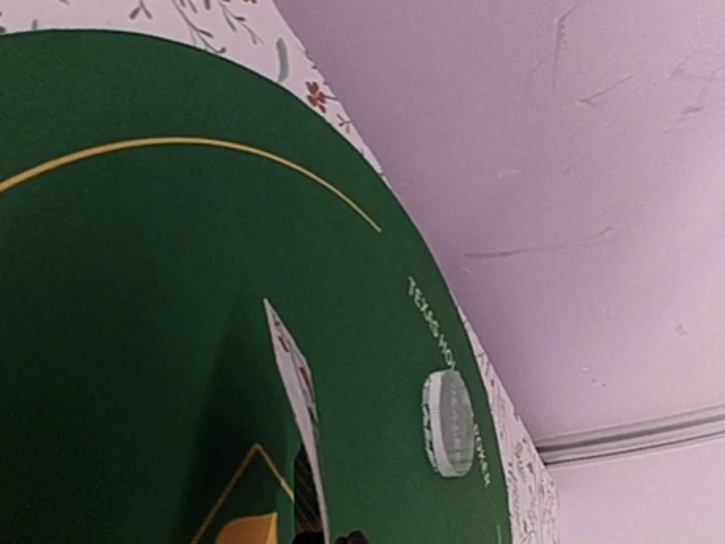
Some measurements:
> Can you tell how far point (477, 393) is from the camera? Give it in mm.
The depth is 361 millimeters.
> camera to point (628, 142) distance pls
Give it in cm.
Depth: 33.6 centimeters.
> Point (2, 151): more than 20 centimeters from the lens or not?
No.
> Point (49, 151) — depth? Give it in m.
Somewhere near 0.107 meters.
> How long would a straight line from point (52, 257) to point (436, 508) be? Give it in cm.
roughly 22.3 centimeters
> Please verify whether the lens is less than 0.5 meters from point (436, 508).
Yes.
